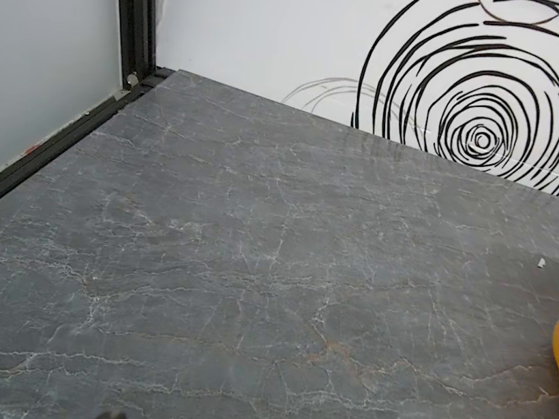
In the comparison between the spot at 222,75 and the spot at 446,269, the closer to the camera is the spot at 446,269.
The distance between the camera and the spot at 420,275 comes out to 37.0 centimeters.
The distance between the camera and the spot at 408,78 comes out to 52.5 centimeters.
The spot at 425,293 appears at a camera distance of 35.7 centimeters.
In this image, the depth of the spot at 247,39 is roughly 56.4 centimeters.
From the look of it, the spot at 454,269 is 38.0 centimeters from the camera.
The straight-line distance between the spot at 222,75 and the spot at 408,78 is 23.7 centimeters.
